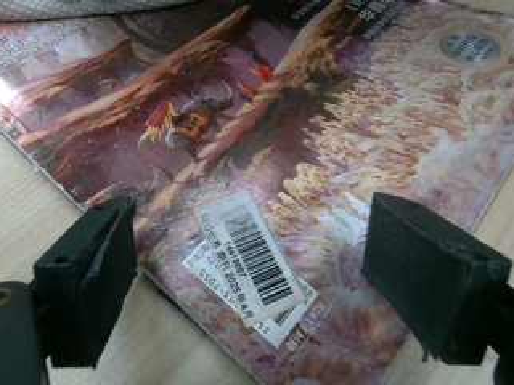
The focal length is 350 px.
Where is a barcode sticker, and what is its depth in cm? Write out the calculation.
Location: (259, 279)
Edges: (220, 201), (276, 313)
Apparent size = √((276 − 220)² + (313 − 201)²) = 125 px
Actual size ≈ 3.8 cm
Distance = focal length × actual size / apparent size = 350 × 3.8 / 125 = 10.6 cm
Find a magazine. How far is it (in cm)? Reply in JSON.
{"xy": [241, 111], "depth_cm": 13.4}
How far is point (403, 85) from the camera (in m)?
0.141
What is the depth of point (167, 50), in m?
0.155
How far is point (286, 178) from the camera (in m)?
0.118
